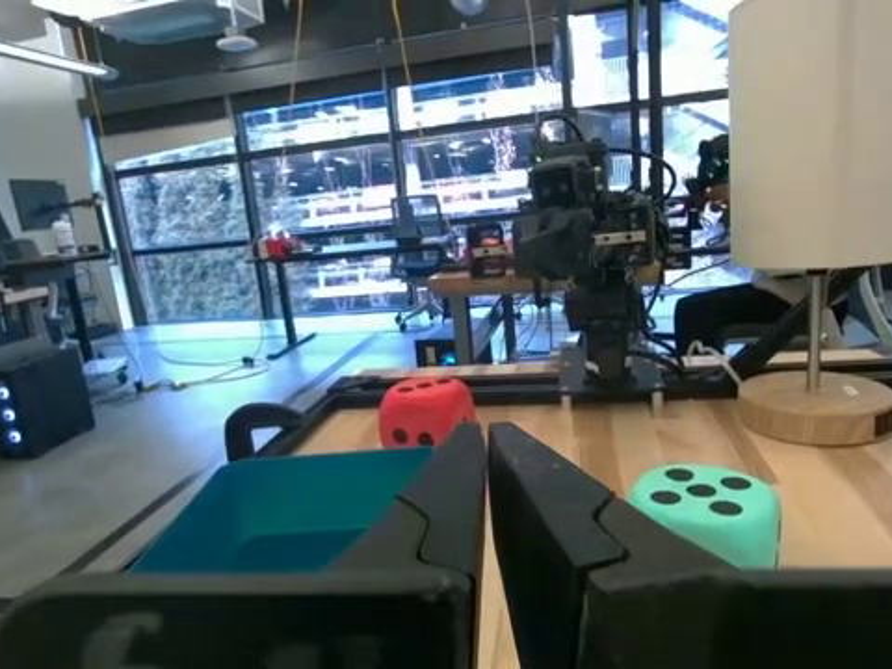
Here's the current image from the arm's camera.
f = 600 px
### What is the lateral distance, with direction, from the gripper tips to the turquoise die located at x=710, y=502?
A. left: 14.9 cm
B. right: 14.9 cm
B.

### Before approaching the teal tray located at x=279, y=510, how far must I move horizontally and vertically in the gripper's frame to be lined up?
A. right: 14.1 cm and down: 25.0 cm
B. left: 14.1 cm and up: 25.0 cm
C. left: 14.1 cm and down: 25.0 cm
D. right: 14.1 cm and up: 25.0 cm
C.

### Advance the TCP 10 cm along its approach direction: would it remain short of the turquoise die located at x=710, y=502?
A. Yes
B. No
A.

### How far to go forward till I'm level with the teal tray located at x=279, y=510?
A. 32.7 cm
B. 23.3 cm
A.

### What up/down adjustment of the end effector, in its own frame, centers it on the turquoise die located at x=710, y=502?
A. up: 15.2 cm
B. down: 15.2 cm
B.

